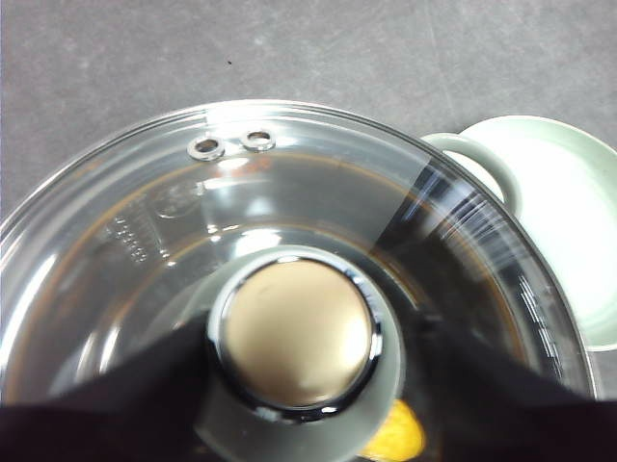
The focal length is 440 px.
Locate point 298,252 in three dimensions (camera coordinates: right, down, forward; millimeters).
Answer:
(-5, 6, 127)

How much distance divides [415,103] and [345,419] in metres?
0.355

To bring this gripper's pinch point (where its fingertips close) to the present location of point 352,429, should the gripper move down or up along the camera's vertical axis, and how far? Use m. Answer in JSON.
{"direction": "down", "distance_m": 0.026}

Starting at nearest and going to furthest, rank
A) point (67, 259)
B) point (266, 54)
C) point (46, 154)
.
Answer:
point (67, 259) < point (46, 154) < point (266, 54)

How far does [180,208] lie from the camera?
0.711 feet

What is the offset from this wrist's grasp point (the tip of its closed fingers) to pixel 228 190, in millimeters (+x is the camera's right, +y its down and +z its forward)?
(-44, -48, 89)

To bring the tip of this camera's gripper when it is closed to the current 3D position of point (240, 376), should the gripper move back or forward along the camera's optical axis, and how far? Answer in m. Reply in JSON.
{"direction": "back", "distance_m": 0.028}

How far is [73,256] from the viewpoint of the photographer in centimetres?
19.4

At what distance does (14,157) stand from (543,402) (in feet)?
1.296

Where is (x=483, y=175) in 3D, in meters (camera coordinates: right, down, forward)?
(0.096, -0.032, 0.251)

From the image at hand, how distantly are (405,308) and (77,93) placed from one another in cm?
32.9

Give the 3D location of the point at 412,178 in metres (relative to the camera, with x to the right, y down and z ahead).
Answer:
(0.048, -0.027, 0.220)

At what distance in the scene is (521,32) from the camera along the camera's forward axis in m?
0.472

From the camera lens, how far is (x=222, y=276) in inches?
7.88

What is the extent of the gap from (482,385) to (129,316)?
18.0 centimetres

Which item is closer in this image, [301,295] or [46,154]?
[301,295]

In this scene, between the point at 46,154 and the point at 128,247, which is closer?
the point at 128,247

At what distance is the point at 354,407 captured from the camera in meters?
0.113

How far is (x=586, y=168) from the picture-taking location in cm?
38.9

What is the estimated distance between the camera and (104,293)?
0.687ft

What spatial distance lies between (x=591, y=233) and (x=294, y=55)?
0.308 meters

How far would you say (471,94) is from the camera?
42.5cm

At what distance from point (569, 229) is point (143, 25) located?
42.5 centimetres

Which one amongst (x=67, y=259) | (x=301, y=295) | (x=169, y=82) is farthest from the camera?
(x=169, y=82)

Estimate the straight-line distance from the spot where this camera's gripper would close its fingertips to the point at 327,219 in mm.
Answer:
111

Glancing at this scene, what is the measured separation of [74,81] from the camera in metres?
0.382

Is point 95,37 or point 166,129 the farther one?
point 95,37
